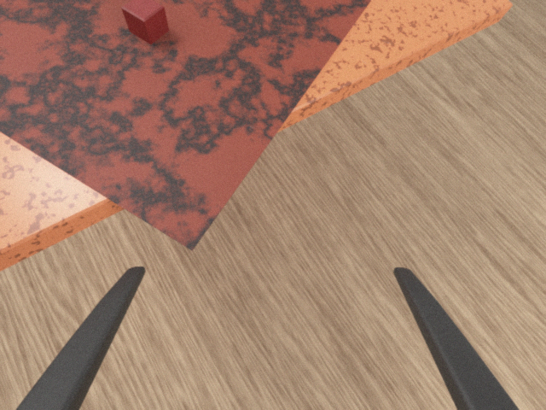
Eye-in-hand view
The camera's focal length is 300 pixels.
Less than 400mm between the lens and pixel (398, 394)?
No.
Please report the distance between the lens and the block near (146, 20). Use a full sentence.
Relative to the camera, the block near (146, 20) sits at a depth of 284mm.
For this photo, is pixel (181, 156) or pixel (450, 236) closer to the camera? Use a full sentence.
Of the two, pixel (181, 156) and pixel (450, 236), the one nearest the camera is pixel (181, 156).
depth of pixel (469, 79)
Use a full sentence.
The camera is separated from pixel (469, 79) by 1352mm.
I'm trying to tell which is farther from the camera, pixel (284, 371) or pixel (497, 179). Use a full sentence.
Between pixel (284, 371) and pixel (497, 179), the one lying at greater depth is pixel (497, 179).
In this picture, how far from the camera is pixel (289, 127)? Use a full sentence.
The image puts pixel (289, 127) at a depth of 1127mm.
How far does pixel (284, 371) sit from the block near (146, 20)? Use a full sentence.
Going straight from the block near (146, 20) to pixel (284, 371) covers 839mm.
